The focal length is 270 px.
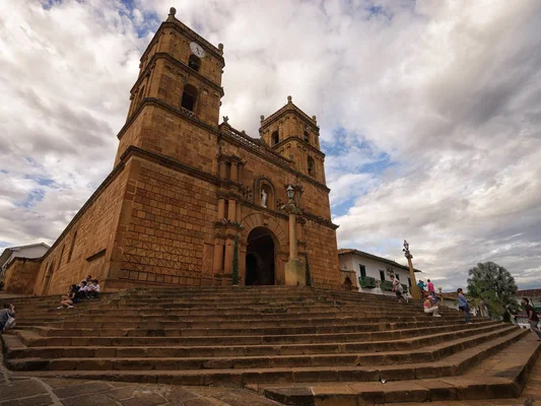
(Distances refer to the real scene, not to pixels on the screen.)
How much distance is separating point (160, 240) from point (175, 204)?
179 cm

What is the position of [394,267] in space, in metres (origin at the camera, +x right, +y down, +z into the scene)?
(14.74, 7.68, 32.10)

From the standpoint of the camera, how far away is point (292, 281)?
37.3ft

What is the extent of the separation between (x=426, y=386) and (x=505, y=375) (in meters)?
1.43

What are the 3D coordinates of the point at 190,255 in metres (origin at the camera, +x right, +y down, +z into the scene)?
(-3.62, 2.36, 12.22)

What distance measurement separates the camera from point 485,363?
16.8ft

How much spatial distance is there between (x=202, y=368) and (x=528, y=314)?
1139 centimetres

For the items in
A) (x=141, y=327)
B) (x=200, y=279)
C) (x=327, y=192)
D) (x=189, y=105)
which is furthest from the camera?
(x=327, y=192)

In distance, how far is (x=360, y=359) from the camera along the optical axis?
174 inches

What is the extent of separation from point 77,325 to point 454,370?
731cm

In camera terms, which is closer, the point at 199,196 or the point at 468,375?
the point at 468,375

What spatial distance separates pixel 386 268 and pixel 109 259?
2859 cm

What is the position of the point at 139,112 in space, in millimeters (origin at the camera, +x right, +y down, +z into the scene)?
(-6907, -4790, 14305)

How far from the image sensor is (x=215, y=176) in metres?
14.5

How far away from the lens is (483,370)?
4418mm

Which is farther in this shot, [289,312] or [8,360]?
[289,312]

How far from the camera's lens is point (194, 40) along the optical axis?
17.8 meters

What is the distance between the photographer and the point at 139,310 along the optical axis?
22.3 ft

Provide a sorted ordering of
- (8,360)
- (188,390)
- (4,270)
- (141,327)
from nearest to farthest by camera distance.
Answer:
(188,390) < (8,360) < (141,327) < (4,270)

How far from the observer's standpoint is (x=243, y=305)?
293 inches

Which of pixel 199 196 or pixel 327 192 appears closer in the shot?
pixel 199 196

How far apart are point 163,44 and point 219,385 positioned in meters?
18.1

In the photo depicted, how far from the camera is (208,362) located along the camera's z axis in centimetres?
437
